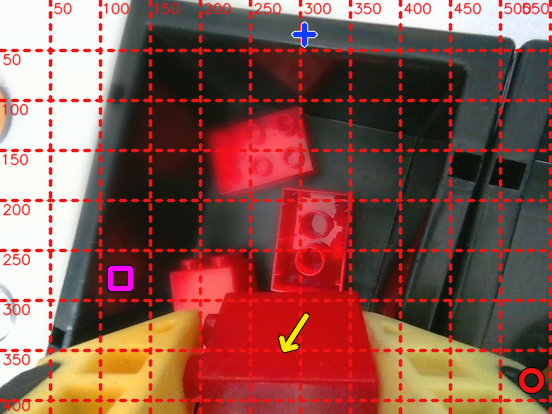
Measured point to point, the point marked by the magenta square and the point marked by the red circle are 134mm apart.
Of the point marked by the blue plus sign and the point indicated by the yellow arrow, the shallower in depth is the point indicated by the yellow arrow.
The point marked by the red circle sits 60mm from the camera.
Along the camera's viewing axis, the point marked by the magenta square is 138mm out.
